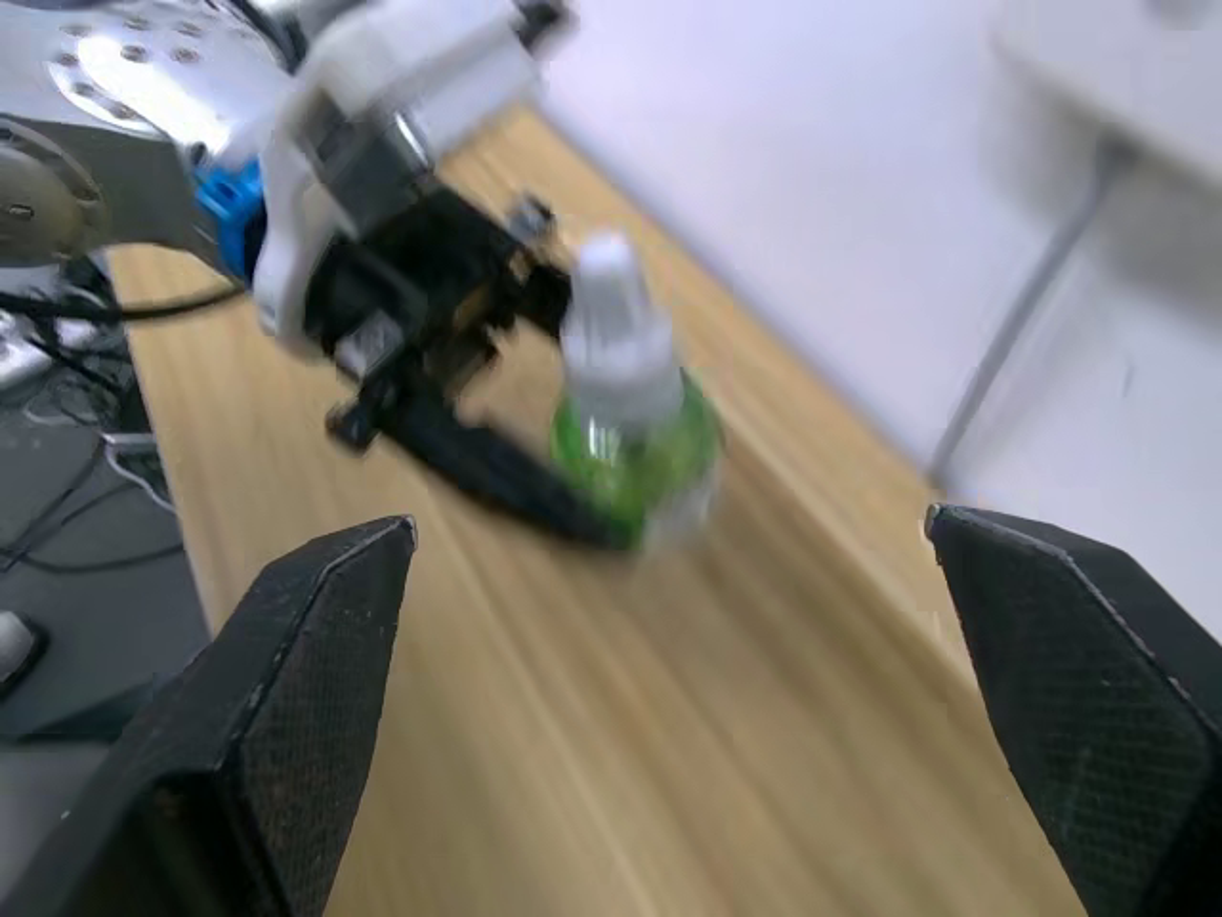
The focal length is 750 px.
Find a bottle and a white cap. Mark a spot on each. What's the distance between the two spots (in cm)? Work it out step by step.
Bottle: at (634, 428), depth ≈ 18.8 cm
White cap: at (617, 342), depth ≈ 17.7 cm
Gap across the image ≈ 2.0 cm
Depth gap = 18.8 − 17.7 = 1.1 cm
Straight-line distance = √(gap across the image² + depth gap²) = √(2.0² + 1.1²) = 2.3 cm
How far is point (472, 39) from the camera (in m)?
0.14
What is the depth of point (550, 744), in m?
0.27
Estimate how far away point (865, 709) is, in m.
0.27
